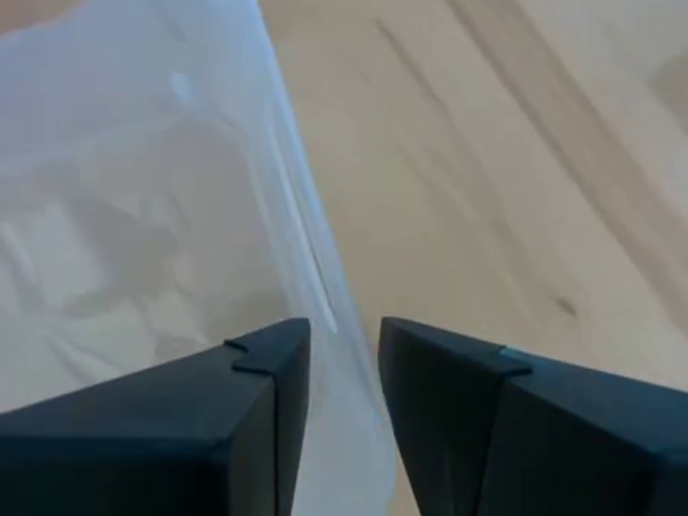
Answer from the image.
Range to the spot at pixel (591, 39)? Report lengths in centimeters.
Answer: About 18.8 cm.
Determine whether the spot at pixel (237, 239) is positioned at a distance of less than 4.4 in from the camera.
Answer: No.
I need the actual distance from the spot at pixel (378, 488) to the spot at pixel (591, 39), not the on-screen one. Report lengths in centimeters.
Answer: About 17.1 cm.
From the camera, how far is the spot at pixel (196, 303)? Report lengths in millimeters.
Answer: About 161 mm.
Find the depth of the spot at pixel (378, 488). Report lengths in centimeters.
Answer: About 16.0 cm.
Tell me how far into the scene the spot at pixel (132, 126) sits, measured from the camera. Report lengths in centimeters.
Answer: About 16.6 cm.
